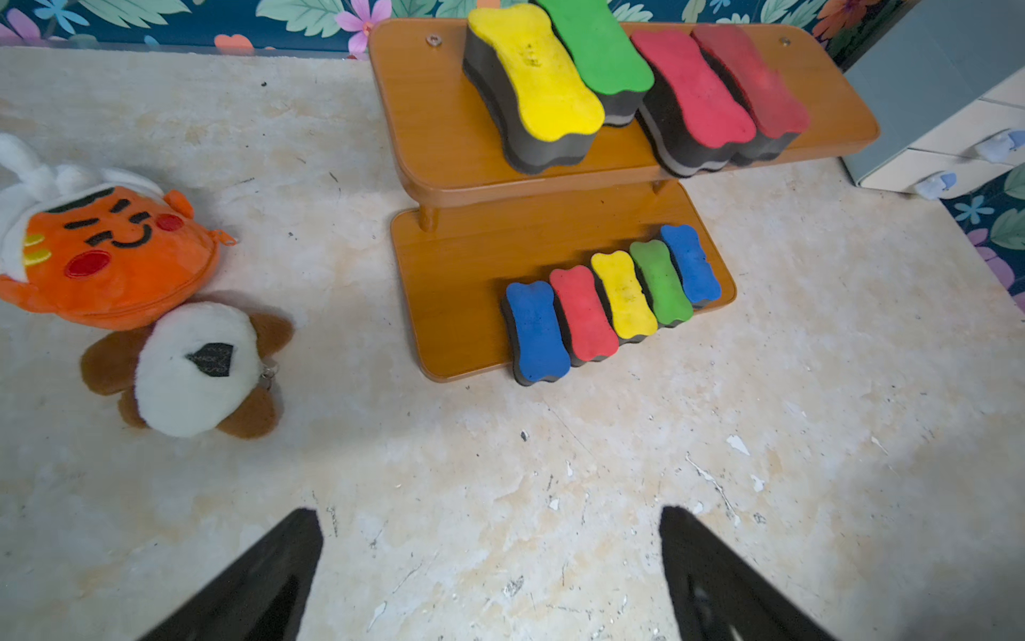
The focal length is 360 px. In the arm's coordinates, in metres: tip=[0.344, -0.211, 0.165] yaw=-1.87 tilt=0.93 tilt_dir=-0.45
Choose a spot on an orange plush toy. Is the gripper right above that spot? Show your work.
Orange plush toy: at (108, 255)
Spot straight below the gripper: (448, 512)
Gap right in the image ≈ -0.194 m
Gap up in the image ≈ 0.118 m
Image right, in the arm's axes = (cos(yaw), sin(yaw)) = (cos(-1.87), sin(-1.87)) = (-0.295, -0.956)
Image up, in the arm's axes = (-sin(yaw), cos(yaw)) = (0.956, -0.295)
Move = gap right × image right + gap up × image up = -0.194 × (-0.295, -0.956) + 0.118 × (0.956, -0.295) = (0.170, 0.151) m
Goal = tip + move = (0.344, -0.211) + (0.170, 0.151) = (0.514, -0.060) m
Distance to move = √(0.170² + 0.151²) = 0.227 m
Lined up (within 0.02 m)? 0.227 ≥ 0.02, so no
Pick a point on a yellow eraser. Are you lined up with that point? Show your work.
Yellow eraser: at (635, 323)
Spot straight below the gripper: (448, 512)
Gap right in the image ≈ 0.133 m
Gap up in the image ≈ 0.122 m
Image right, in the arm's axes = (cos(yaw), sin(yaw)) = (cos(-1.87), sin(-1.87)) = (-0.295, -0.956)
Image up, in the arm's axes = (-sin(yaw), cos(yaw)) = (0.956, -0.295)
Move = gap right × image right + gap up × image up = 0.133 × (-0.295, -0.956) + 0.122 × (0.956, -0.295) = (0.077, -0.163) m
Goal = tip + move = (0.344, -0.211) + (0.077, -0.163) = (0.421, -0.374) m
Distance to move = √(0.077² + (-0.163)²) = 0.180 m
Lined up (within 0.02 m)? 0.180 ≥ 0.02, so no
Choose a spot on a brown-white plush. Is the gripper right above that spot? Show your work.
Brown-white plush: at (183, 368)
Spot straight below the gripper: (448, 512)
Gap right in the image ≈ -0.154 m
Gap up in the image ≈ 0.069 m
Image right, in the arm's axes = (cos(yaw), sin(yaw)) = (cos(-1.87), sin(-1.87)) = (-0.295, -0.956)
Image up, in the arm's axes = (-sin(yaw), cos(yaw)) = (0.956, -0.295)
Move = gap right × image right + gap up × image up = -0.154 × (-0.295, -0.956) + 0.069 × (0.956, -0.295) = (0.111, 0.127) m
Goal = tip + move = (0.344, -0.211) + (0.111, 0.127) = (0.455, -0.084) m
Distance to move = √(0.111² + 0.127²) = 0.169 m
Lined up (within 0.02 m)? 0.169 ≥ 0.02, so no
